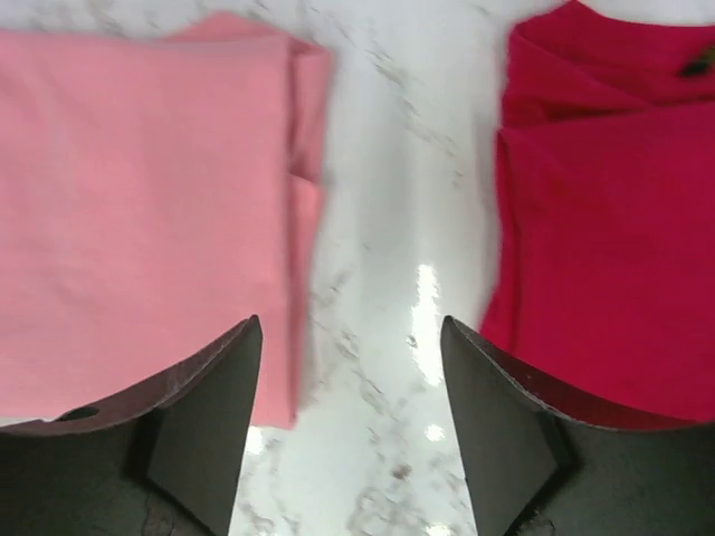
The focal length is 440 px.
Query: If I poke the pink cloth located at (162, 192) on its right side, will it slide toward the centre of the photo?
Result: no
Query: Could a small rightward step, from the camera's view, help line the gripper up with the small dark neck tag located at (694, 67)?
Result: yes
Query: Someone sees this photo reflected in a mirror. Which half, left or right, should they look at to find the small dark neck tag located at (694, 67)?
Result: left
